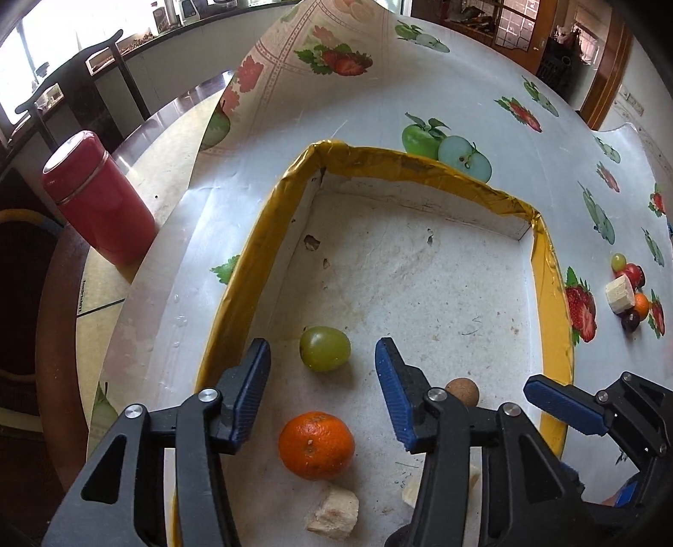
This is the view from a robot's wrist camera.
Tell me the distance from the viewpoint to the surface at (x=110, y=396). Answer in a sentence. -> It's about 0.098 m away.
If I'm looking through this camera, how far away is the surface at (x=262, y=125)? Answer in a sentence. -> The surface at (x=262, y=125) sits about 0.217 m away.
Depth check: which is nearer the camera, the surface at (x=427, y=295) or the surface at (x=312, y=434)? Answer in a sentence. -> The nearer one is the surface at (x=312, y=434).
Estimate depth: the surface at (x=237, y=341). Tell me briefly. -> Estimated at 0.115 m.
